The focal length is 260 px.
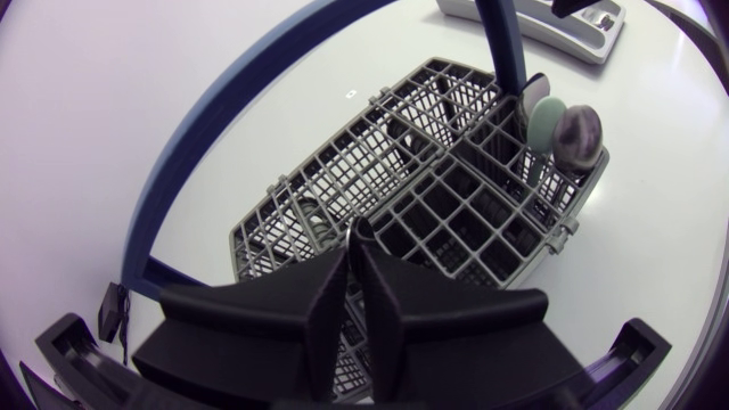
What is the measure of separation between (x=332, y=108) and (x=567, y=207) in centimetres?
37.7

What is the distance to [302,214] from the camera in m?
0.163

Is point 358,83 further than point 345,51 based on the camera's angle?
No

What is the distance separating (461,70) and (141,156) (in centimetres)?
68.5

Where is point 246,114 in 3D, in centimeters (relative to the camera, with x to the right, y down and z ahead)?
(-26.1, -17.4, 57.6)

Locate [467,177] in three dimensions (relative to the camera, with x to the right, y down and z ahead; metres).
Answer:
(0.058, -0.004, 0.122)

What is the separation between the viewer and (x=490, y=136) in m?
0.123

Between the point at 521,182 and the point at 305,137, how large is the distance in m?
0.349

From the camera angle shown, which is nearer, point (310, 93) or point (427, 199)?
point (427, 199)

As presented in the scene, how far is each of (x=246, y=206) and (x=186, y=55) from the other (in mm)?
382

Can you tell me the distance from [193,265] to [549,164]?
512 millimetres

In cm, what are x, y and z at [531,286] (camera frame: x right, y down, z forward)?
(14.9, 8.4, 16.7)

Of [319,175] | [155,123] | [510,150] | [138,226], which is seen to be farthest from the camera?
[155,123]

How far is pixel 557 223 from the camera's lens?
8.6 centimetres

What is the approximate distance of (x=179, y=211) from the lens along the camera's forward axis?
52.4 centimetres

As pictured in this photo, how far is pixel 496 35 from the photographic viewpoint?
0.324 ft

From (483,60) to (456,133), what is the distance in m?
0.269

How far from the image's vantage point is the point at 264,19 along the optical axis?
488 millimetres

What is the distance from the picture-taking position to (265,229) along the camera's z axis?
0.578ft

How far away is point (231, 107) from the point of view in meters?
0.060

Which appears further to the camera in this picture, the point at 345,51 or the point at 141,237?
the point at 345,51

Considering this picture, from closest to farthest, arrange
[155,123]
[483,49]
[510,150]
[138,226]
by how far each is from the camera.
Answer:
[138,226], [510,150], [483,49], [155,123]

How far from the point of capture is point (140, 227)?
62mm
